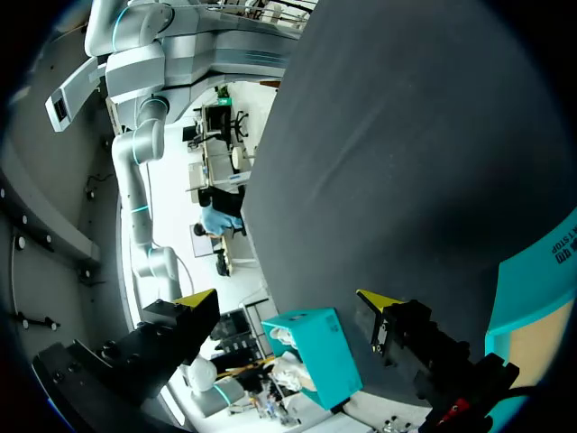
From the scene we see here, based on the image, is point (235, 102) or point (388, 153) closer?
point (388, 153)

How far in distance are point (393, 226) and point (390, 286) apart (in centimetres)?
11.3

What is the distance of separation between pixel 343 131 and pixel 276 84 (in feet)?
4.285

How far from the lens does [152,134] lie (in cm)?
43.8

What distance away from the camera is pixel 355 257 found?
38.0 centimetres

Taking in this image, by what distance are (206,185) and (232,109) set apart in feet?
7.056

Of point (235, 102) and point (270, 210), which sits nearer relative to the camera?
point (270, 210)

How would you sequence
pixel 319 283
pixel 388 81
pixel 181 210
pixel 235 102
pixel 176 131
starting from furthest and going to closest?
pixel 176 131 → pixel 235 102 → pixel 181 210 → pixel 319 283 → pixel 388 81

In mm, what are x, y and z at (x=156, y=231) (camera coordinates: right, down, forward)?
(-2418, 188, 2938)

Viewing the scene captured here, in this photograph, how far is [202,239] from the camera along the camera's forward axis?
10.068 feet

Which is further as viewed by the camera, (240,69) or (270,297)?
(270,297)

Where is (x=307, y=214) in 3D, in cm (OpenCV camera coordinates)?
(5.7, -1.9, 52.0)

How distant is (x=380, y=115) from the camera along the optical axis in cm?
25.3

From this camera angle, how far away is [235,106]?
372.7 cm

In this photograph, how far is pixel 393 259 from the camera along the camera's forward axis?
11.43 inches

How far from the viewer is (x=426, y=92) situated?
166mm

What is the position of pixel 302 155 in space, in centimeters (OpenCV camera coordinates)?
(4.1, -17.3, 48.3)

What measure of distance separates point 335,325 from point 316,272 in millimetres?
162

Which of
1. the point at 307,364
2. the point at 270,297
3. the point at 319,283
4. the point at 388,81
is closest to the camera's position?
the point at 388,81

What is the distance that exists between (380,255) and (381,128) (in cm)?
22.4

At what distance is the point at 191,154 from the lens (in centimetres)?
388.2

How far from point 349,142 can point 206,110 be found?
4.873 metres

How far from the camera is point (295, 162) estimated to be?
1.718 ft
